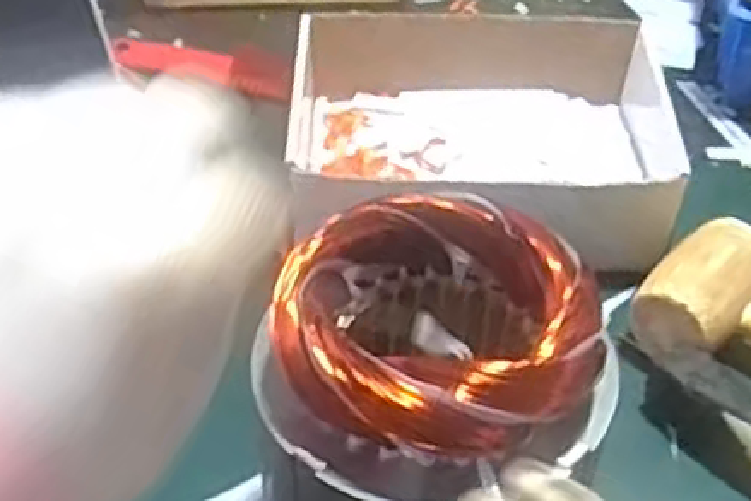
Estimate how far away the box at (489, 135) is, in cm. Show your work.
Edges: (287, 124), (691, 165)
Real size ≈ 27.4 cm
Size in pixels = √((691 − 287)² + (165 − 124)²) = 406 px
Focal length ≈ 1080 px
Depth = focal length × real size / size in pixels = 1080 × 27.4 / 406 = 72.9 cm
